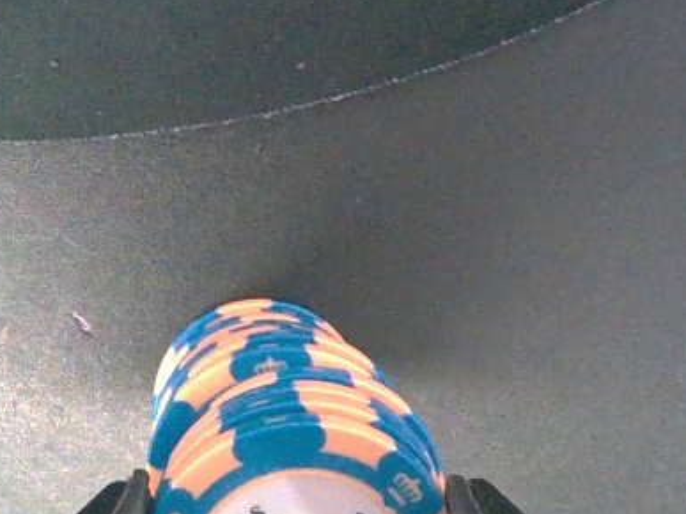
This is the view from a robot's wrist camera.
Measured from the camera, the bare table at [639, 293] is 0.141 m away.
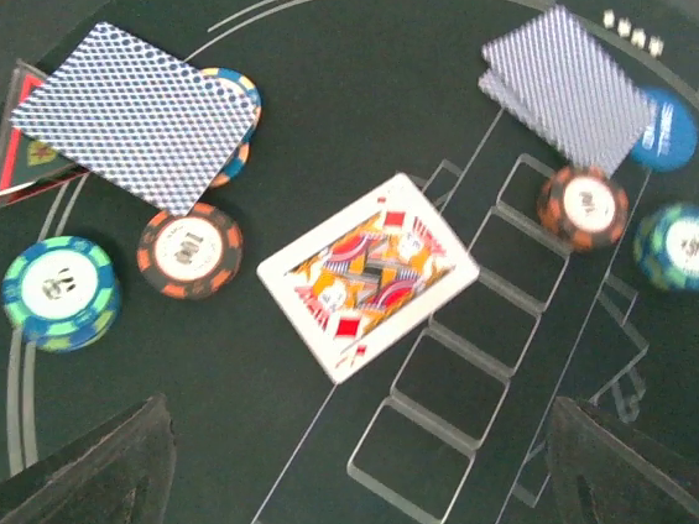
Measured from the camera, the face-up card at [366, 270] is 0.219 m away.
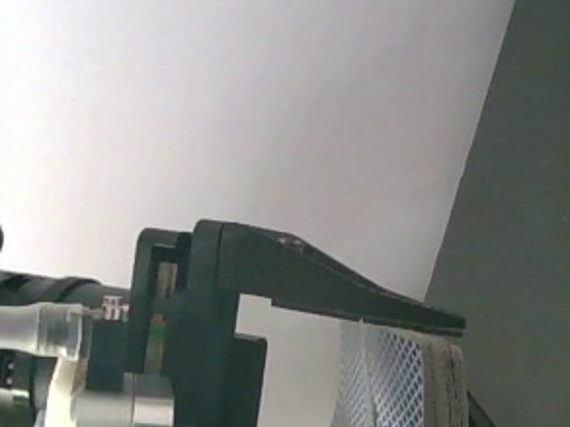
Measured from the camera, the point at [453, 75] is 0.667 m away.
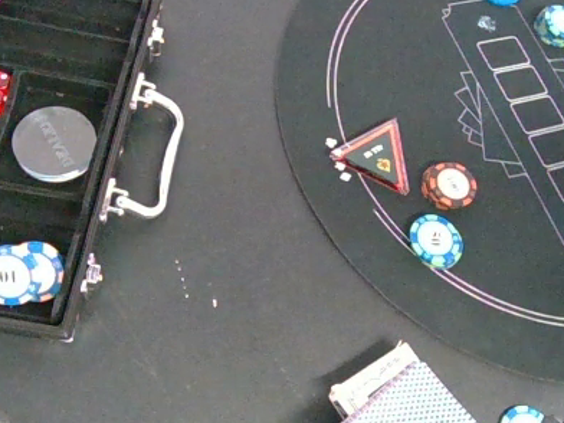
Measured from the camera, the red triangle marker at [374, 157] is 0.473 m away.
